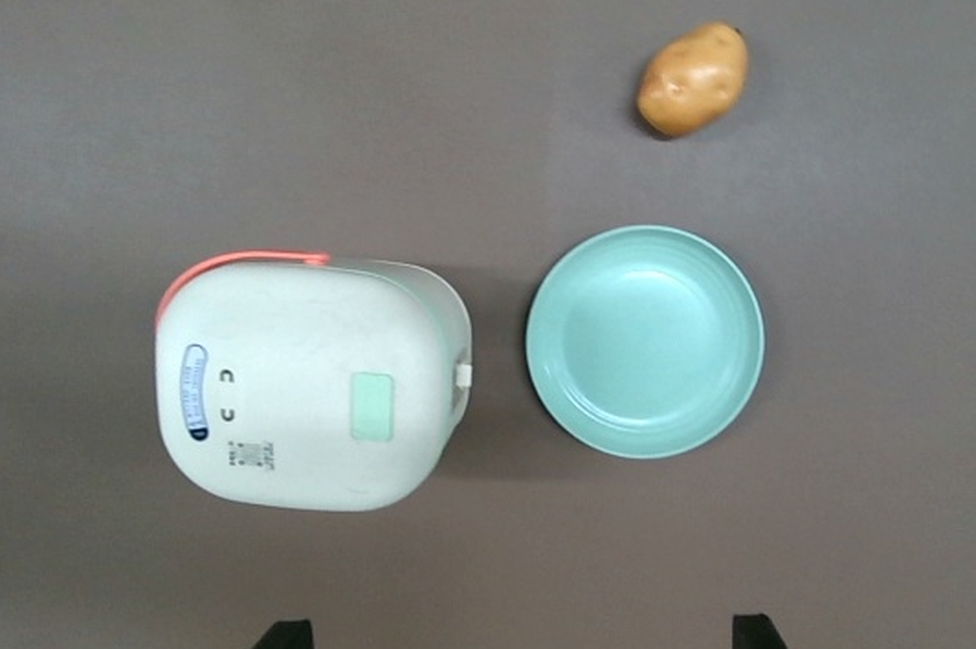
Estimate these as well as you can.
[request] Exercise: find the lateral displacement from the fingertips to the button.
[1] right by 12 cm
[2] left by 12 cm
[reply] [2]
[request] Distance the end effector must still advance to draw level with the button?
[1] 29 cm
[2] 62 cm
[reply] [1]
